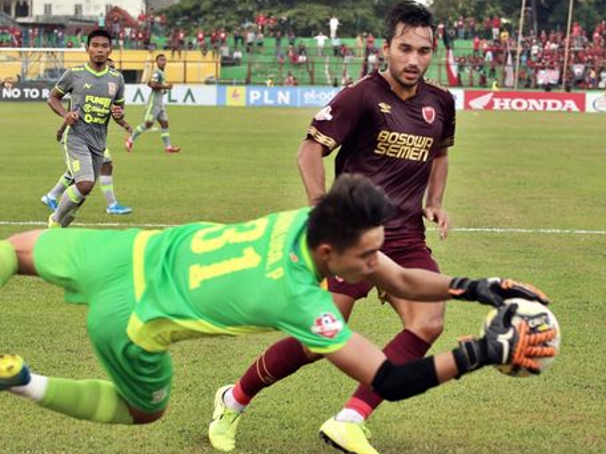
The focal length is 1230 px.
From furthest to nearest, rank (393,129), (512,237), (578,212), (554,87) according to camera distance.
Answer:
(554,87) → (578,212) → (512,237) → (393,129)

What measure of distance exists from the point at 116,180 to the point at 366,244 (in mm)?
18235

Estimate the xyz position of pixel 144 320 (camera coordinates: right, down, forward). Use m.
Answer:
(-0.65, 0.38, 5.04)

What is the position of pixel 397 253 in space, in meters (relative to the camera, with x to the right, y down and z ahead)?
(0.53, 0.15, 6.95)

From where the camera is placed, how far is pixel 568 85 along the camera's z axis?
60107 millimetres

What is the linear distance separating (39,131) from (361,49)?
3401 cm

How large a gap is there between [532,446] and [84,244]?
2833 millimetres

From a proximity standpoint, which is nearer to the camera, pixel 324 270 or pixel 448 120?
pixel 324 270

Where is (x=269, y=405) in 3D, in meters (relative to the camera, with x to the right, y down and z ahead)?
(-0.20, 1.09, 7.47)

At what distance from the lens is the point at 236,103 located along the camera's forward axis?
58449mm

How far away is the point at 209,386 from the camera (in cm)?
793

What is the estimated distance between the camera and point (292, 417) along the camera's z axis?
23.6ft

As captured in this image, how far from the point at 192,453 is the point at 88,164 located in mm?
9462

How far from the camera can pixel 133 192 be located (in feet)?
67.2

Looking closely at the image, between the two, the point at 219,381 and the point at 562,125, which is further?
the point at 562,125

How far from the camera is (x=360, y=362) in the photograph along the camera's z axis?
497 cm

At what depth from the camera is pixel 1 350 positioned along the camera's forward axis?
8724 mm

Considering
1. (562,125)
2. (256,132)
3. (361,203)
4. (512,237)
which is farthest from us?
(562,125)

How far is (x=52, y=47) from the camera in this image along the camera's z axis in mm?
67470

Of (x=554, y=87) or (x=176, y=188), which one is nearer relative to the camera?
(x=176, y=188)

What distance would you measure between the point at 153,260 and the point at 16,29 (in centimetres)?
7064

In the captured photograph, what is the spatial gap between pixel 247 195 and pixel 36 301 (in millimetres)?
9123

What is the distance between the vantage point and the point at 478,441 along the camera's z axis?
6.78 m
